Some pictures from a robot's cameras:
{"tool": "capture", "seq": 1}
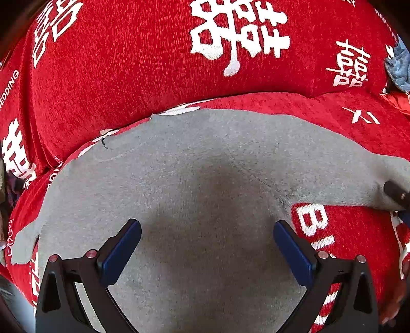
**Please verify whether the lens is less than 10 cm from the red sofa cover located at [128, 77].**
Nope

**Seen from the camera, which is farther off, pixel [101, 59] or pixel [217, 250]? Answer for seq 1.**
Pixel [101, 59] is deeper.

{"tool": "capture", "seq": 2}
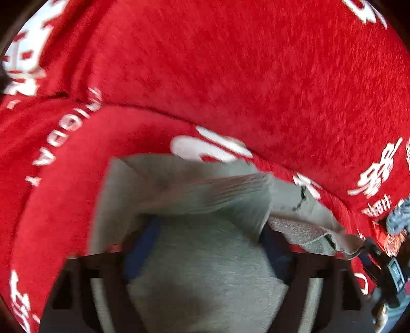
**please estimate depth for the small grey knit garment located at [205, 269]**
It's about 10.6 cm away.

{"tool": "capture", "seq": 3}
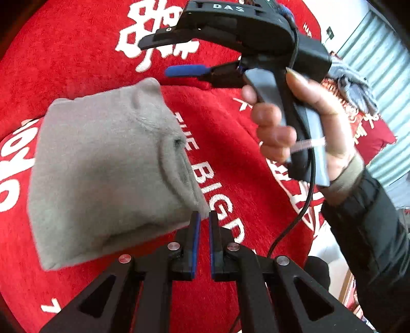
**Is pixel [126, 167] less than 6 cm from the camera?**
Nope

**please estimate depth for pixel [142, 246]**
Its depth is about 14.8 cm.

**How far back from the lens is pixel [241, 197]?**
Its depth is about 23.0 cm.

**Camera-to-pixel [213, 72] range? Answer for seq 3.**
16.6 cm or so.

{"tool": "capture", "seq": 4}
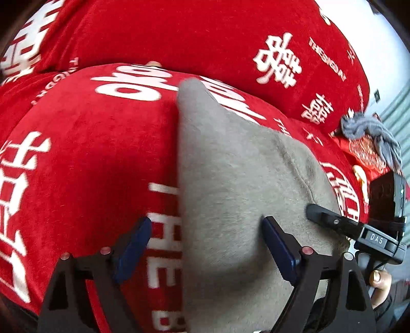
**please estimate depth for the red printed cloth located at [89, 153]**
Looks like 13.2 cm.

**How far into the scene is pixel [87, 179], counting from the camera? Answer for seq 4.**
Roughly 11.9 cm.

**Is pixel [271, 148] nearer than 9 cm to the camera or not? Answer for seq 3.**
Nope

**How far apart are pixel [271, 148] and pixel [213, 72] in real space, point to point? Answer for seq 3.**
12.4 cm or so.

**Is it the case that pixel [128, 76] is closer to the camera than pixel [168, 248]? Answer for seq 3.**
Nope

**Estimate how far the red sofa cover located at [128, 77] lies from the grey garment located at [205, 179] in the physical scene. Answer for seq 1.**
I get 22.9 cm.

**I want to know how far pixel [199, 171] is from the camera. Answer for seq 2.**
Close to 18.6 cm.

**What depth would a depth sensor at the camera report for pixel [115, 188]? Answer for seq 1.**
19.0 cm or so.

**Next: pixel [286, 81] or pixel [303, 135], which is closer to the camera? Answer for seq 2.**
Pixel [286, 81] is nearer.

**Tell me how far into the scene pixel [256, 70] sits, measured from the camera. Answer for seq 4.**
The camera is 36.6 cm from pixel [256, 70].

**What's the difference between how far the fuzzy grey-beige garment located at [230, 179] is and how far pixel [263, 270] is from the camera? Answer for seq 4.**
My estimate is 2.8 cm.

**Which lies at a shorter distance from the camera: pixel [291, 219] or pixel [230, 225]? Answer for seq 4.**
The nearer one is pixel [230, 225].

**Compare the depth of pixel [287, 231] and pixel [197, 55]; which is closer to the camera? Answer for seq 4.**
Pixel [287, 231] is nearer the lens.

